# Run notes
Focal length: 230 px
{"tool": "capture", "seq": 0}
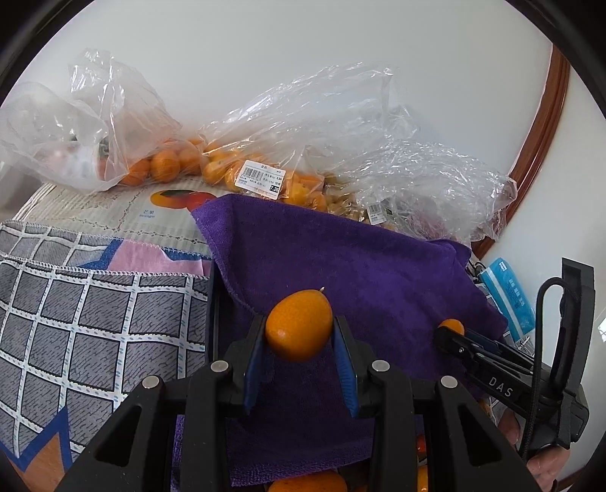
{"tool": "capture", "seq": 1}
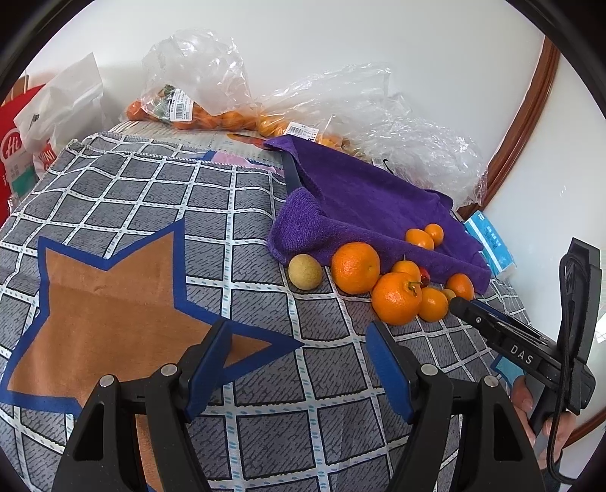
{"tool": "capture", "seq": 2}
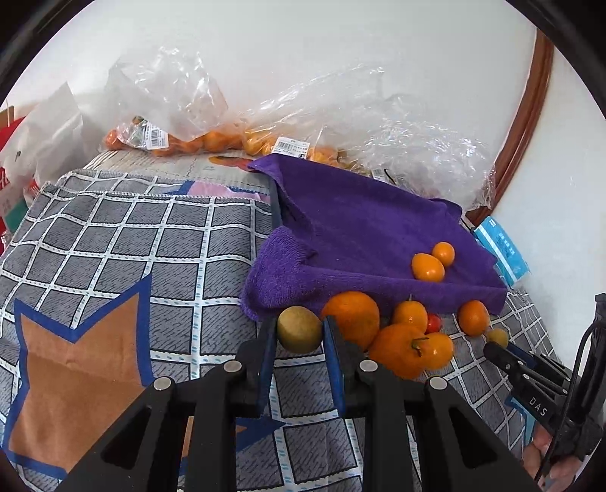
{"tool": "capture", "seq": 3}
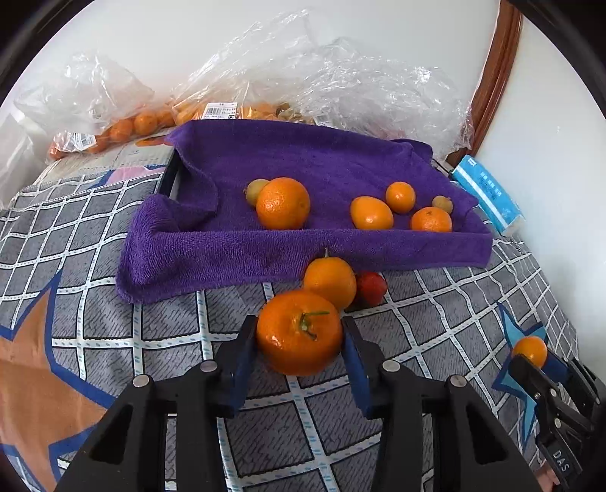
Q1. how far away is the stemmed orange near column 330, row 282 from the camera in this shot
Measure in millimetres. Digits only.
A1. 125

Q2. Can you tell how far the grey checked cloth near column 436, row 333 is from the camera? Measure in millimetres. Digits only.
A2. 144

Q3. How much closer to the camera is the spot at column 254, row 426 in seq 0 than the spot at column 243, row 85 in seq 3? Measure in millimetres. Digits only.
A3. 166

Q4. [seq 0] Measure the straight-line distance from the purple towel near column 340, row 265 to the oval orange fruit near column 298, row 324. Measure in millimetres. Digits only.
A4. 138

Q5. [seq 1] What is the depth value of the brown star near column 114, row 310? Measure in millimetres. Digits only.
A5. 97

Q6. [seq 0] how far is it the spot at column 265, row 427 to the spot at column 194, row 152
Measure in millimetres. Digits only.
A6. 300

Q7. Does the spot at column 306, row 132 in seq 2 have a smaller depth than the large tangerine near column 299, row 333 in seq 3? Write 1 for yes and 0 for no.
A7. 0

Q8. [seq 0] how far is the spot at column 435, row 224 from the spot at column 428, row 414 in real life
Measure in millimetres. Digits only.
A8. 325

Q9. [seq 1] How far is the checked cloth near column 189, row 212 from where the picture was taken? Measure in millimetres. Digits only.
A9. 174

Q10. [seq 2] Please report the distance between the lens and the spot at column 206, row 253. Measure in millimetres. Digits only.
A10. 169

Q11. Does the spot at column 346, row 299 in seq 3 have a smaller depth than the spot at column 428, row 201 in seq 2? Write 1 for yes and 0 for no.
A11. 1

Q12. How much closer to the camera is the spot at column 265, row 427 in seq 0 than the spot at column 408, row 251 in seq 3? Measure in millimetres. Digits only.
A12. 58

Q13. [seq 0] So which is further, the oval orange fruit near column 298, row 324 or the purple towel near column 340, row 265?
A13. purple towel

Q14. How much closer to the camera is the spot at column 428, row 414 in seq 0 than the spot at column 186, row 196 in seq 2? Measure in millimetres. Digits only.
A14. 153

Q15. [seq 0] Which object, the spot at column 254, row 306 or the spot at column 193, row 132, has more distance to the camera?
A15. spot at column 193, row 132

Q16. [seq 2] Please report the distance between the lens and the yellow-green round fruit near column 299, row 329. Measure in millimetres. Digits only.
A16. 109

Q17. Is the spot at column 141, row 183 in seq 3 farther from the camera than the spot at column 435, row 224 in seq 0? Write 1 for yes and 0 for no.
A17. 0

